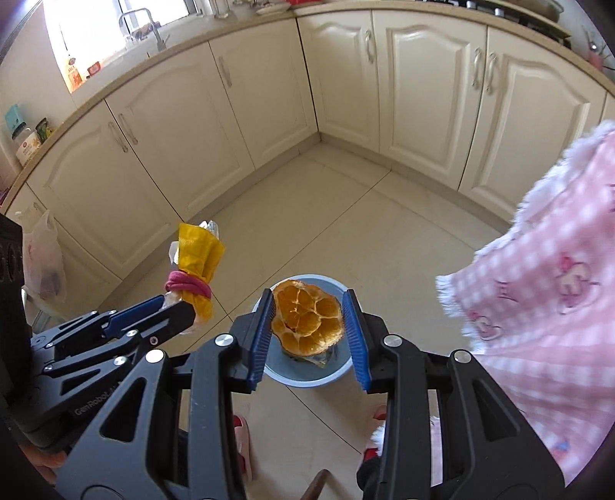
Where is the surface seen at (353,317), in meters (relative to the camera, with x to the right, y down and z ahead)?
(0.019, 0.034, 0.095)

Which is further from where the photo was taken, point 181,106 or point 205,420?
point 181,106

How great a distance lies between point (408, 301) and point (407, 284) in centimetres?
6.3

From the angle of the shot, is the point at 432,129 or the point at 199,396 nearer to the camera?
the point at 199,396

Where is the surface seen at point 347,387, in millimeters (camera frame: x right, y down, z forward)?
(108, 427, 569)

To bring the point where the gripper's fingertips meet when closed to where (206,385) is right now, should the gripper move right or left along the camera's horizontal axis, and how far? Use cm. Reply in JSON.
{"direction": "left", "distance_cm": 3.1}

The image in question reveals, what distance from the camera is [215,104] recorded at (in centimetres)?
78.2

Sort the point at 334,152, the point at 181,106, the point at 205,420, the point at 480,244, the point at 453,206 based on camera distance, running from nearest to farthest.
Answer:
1. the point at 205,420
2. the point at 181,106
3. the point at 480,244
4. the point at 453,206
5. the point at 334,152

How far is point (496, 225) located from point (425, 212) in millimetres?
327

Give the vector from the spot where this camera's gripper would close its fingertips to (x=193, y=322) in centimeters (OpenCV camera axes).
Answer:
(-7.8, 2.0, 0.8)

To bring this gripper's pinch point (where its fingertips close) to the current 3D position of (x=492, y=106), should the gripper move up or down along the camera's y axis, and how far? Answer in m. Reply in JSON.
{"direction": "up", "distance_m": 0.439}

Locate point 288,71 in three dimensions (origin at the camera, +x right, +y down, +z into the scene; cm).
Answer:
(-9.7, -77.1, 91.1)

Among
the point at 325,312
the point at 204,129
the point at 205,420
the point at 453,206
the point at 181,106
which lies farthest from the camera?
the point at 453,206

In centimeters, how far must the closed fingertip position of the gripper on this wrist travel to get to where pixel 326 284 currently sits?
38.8

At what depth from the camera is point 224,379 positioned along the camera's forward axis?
2.44 inches

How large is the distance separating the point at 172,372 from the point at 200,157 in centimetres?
98.4

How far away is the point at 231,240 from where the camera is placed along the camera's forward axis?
3.214 ft

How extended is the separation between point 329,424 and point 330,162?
44.89 inches

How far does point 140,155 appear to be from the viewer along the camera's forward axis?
0.679 m

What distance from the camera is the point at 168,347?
716 millimetres

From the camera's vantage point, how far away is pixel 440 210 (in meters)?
0.884

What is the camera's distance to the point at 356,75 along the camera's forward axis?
0.805 metres

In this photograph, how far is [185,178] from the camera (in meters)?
0.875

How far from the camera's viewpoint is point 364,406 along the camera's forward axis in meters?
0.526

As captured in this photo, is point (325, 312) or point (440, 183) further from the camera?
point (440, 183)

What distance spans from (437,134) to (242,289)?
92.3 cm

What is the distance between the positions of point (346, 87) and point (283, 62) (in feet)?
1.027
